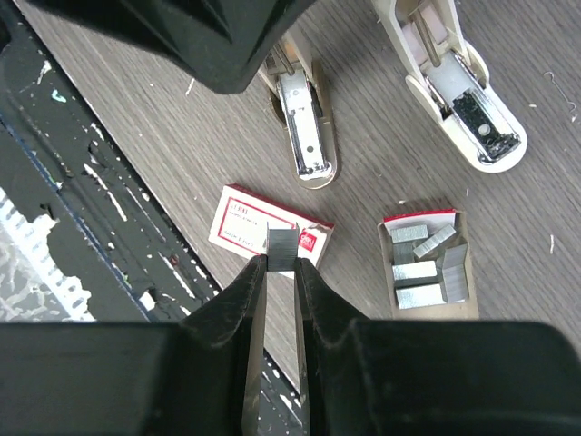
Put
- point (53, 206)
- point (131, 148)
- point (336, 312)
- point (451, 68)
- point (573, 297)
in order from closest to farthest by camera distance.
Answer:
point (336, 312) → point (451, 68) → point (573, 297) → point (131, 148) → point (53, 206)

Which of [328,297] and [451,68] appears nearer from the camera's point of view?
[328,297]

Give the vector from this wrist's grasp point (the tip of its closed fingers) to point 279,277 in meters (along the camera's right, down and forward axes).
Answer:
(-0.002, 0.017, 0.079)

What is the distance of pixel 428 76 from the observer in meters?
0.16

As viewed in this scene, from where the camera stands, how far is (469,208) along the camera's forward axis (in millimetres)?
188

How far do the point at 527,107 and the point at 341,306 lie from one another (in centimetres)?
15.2

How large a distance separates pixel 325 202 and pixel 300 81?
0.07 m

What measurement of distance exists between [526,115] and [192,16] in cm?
16.3

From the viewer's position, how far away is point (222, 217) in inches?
8.40

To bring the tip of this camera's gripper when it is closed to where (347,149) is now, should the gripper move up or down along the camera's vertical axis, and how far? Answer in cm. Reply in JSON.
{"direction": "up", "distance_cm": 5.8}

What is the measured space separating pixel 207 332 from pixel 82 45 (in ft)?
0.80

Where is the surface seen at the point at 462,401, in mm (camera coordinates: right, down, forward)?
(15, 15, 30)

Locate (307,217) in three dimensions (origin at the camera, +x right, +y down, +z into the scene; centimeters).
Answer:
(1.2, -0.3, 20.5)

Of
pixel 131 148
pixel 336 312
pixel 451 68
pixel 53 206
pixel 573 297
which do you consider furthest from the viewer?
pixel 53 206

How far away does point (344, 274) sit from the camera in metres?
0.21

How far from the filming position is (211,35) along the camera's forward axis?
9.9 centimetres

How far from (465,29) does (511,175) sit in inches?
2.98

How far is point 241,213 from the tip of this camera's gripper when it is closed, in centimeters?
6.8

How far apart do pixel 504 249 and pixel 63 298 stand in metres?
0.31

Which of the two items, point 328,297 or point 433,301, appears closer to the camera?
point 328,297

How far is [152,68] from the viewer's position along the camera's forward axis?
0.731 feet

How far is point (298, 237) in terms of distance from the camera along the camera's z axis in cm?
14.2

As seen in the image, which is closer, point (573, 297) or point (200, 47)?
point (200, 47)

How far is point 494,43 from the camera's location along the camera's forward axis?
169mm

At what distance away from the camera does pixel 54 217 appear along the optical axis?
0.27 m

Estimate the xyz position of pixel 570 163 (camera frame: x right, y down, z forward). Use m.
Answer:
(0.138, -0.029, 0.171)

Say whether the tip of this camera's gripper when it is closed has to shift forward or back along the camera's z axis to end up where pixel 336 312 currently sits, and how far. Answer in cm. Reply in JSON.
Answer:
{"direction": "back", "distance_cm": 6.4}
